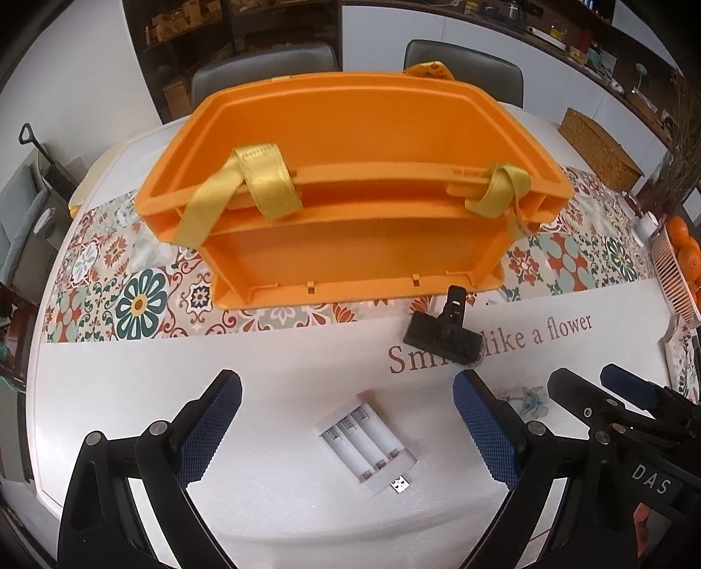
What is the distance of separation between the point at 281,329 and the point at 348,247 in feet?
0.33

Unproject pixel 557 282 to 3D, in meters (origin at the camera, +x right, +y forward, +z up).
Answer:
(0.261, 0.261, 0.018)

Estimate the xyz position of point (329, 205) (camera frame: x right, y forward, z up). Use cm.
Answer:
(-1.0, 14.3, 5.1)

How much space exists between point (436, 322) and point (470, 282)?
0.06 m

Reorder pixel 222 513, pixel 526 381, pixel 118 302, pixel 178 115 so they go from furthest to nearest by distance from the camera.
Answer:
pixel 178 115 > pixel 118 302 > pixel 526 381 > pixel 222 513

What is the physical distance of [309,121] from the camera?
0.792 ft

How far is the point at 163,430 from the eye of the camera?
0.210ft

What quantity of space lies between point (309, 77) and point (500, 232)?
0.23 m

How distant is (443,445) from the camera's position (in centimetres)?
19.2

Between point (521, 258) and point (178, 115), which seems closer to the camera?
point (521, 258)

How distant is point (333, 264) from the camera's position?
213 mm

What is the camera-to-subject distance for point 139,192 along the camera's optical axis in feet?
0.41

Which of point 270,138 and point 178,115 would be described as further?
point 178,115

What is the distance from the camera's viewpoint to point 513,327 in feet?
0.78

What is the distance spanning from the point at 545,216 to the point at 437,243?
0.292 ft

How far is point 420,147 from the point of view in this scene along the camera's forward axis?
0.917 ft

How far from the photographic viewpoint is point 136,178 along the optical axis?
371 millimetres

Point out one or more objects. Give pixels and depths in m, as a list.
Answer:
- white battery charger [366,442]: 0.190 m
- white table [131,394]: 0.204 m
- black clip-like gadget [443,332]: 0.201 m
- orange crate [350,244]: 0.191 m
